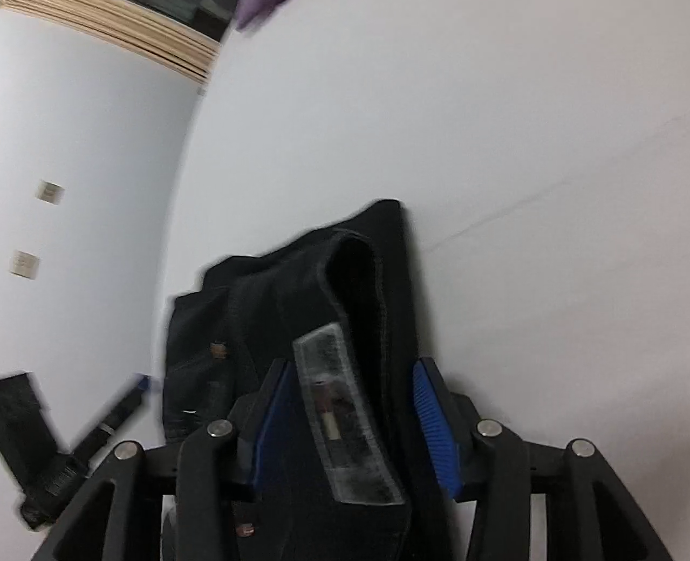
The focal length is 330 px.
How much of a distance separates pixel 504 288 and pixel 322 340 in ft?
0.266

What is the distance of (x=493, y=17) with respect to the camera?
160mm

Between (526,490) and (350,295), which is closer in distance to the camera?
(526,490)

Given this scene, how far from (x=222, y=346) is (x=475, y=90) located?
23.3 centimetres

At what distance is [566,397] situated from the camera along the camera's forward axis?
99mm

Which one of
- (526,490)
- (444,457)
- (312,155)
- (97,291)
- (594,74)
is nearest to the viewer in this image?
(526,490)

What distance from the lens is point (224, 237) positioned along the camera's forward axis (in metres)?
0.328

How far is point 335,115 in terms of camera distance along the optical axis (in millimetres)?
249

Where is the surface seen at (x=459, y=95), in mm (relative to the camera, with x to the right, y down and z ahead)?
(69, -111, 167)

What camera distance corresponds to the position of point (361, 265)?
149 millimetres

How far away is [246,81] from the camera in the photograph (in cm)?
47.0

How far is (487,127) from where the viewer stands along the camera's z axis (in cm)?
15.0

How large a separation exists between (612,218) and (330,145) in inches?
7.89

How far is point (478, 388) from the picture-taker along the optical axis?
125 millimetres

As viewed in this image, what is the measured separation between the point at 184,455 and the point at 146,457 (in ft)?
0.055

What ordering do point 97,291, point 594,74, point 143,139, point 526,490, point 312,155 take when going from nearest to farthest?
point 526,490 → point 594,74 → point 312,155 → point 97,291 → point 143,139

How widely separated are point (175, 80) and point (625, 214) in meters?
2.303

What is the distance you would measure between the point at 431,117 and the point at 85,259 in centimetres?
125.9

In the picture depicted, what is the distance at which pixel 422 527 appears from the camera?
104 millimetres

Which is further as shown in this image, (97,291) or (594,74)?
(97,291)

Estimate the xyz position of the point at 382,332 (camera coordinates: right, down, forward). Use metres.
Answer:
(0.016, 0.021, 0.135)

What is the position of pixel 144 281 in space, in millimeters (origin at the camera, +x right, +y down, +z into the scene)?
(-785, 4, 1127)

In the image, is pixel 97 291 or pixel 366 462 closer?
pixel 366 462
